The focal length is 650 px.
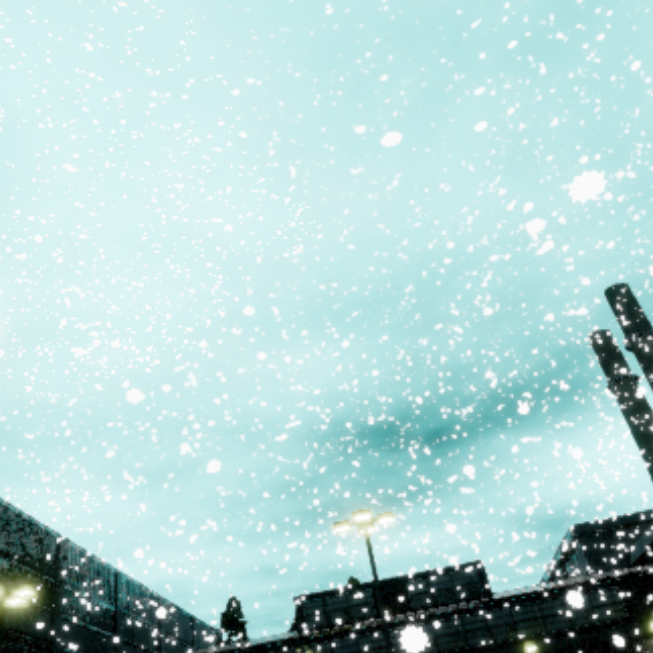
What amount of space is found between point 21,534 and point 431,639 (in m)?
21.5

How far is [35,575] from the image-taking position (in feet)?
108

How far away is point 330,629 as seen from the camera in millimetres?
32709

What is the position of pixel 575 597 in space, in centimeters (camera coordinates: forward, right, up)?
(595, 225, -250)

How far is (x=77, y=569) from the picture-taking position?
36166 millimetres

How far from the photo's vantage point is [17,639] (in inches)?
1177

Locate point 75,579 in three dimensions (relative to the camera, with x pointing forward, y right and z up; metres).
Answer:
(36.84, -14.79, -14.92)

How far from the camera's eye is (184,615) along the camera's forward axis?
177 ft

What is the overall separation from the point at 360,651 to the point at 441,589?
20.9 feet

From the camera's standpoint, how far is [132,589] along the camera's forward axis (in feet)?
146

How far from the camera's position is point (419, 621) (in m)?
32.4

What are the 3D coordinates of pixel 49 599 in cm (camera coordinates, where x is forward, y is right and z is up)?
(3377, -1500, -1480)

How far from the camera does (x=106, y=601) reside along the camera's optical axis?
1577 inches

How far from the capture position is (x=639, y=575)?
32.2 metres
